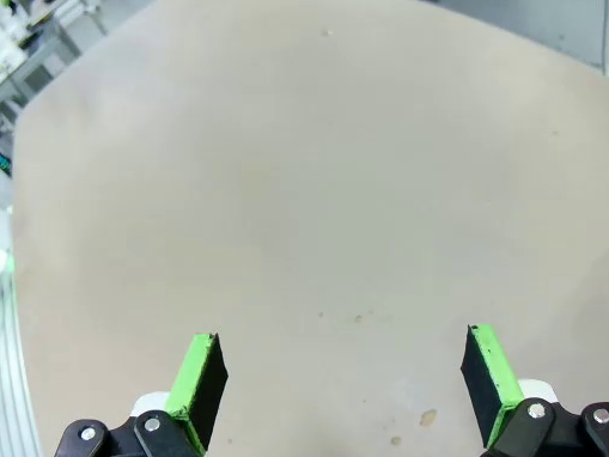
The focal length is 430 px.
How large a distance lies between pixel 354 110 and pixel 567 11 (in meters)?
1.998

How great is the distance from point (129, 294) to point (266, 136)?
19.6 centimetres

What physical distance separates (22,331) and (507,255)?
474 mm

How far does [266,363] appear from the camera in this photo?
0.284 meters

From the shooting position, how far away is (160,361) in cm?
31.4

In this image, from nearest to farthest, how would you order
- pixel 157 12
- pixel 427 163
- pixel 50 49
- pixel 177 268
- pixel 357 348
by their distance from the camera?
pixel 357 348, pixel 427 163, pixel 177 268, pixel 157 12, pixel 50 49

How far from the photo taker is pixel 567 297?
0.232 m

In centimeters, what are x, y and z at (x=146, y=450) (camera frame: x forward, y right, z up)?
(8.0, -3.4, -4.7)

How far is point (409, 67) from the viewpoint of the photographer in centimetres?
40.2

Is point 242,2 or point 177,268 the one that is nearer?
point 177,268

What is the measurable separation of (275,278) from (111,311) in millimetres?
163

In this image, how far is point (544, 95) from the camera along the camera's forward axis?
324 millimetres

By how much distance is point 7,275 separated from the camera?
71.1cm

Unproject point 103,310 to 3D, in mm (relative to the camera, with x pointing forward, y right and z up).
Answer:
(368, -185, -75)

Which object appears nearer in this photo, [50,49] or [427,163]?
[427,163]

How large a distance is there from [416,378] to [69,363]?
304 millimetres

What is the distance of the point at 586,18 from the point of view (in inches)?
62.34

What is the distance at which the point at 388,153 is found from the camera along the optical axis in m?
0.349

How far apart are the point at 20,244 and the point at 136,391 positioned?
0.329m

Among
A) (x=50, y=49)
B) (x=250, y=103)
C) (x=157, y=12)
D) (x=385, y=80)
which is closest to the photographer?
(x=385, y=80)

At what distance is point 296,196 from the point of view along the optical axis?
359 millimetres

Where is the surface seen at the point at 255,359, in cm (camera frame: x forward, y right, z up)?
(28.9, -3.4, -9.0)

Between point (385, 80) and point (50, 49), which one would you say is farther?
point (50, 49)
